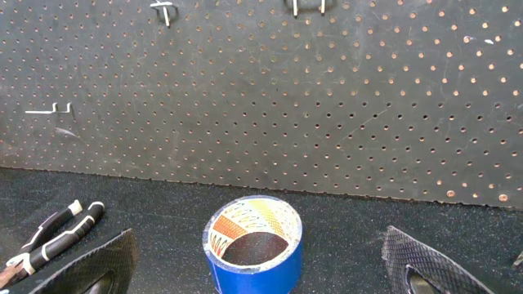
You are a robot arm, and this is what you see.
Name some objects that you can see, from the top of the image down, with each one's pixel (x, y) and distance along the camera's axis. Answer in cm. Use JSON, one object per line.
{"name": "black pegboard", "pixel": [418, 100], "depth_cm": 27.9}
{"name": "blue tape roll", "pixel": [240, 216], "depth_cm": 27.5}
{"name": "black-handled pliers", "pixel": [41, 247], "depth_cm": 28.6}

